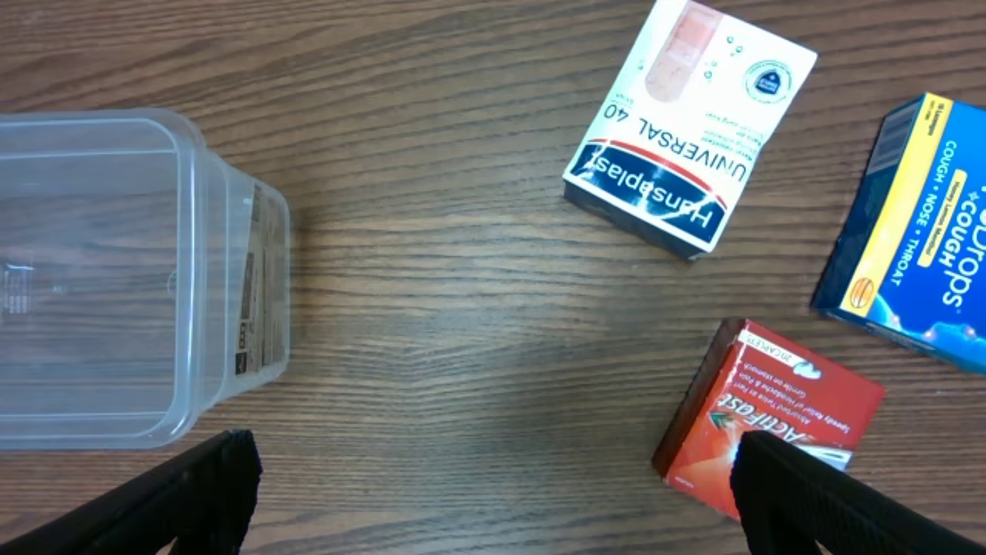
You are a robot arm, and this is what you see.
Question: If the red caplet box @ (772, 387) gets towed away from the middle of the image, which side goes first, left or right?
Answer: Right.

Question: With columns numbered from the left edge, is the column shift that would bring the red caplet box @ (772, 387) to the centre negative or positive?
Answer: Negative.

